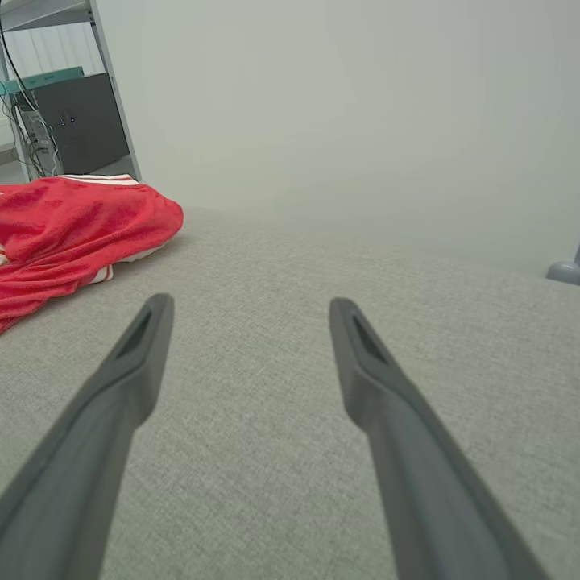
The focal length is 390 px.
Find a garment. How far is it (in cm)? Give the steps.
Pixel: (26, 240)
Opposite edges: (11, 185), (65, 295)
Size in the image = √((65 − 11)² + (295 − 185)²) = 123 px
Real size ≈ 11.5 cm
Distance from the camera = focal length × real size / size in the image = 390 × 11.5 / 123 = 36.5 cm
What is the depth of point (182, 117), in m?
0.886
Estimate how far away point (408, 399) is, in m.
0.074
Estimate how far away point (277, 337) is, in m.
0.275
